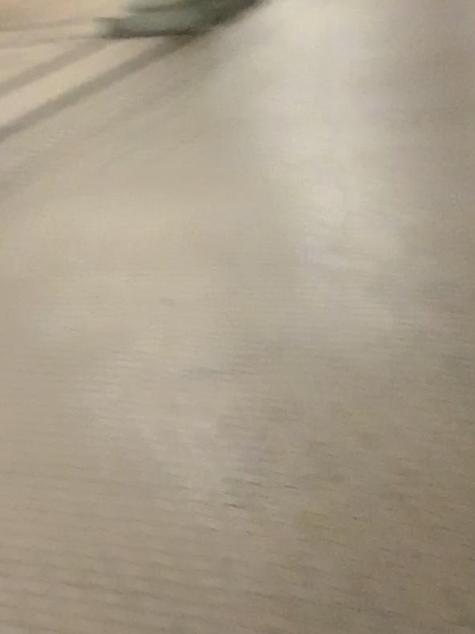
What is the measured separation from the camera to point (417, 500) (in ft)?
7.44

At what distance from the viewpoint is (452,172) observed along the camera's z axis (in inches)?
151

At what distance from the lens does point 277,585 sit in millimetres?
2114

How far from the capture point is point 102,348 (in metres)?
3.09

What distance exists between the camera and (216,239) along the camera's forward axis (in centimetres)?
365

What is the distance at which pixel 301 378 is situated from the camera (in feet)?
9.07

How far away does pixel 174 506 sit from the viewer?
7.84 ft

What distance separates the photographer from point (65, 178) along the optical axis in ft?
14.7

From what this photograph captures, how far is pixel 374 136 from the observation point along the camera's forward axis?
431cm
